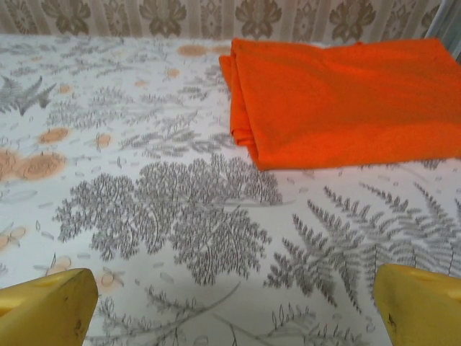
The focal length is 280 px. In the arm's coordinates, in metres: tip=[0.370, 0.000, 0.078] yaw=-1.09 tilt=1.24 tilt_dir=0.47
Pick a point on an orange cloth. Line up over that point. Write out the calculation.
Orange cloth: pixel (312, 107)
Where the gripper would land: (232, 339)
Gap right in the picture ≈ 0.073 m
Gap up in the picture ≈ 0.176 m
Picture right, in the arm's axes = (cos(yaw), sin(yaw)) = (cos(-1.09), sin(-1.09)) = (0.462, -0.887)
Picture up, in the arm's axes = (-sin(yaw), cos(yaw)) = (0.887, 0.462)
Move = gap right · picture right + gap up · picture up = 0.073 · (0.462, -0.887) + 0.176 · (0.887, 0.462) = (0.190, 0.017) m
Target = tip + move = (0.370, 0.000) + (0.190, 0.017) = (0.560, 0.017) m
Length of the move = √(0.190² + 0.017²) = 0.191 m
Lined up before moving (within 0.02 m)? 0.191 ≥ 0.02, so no
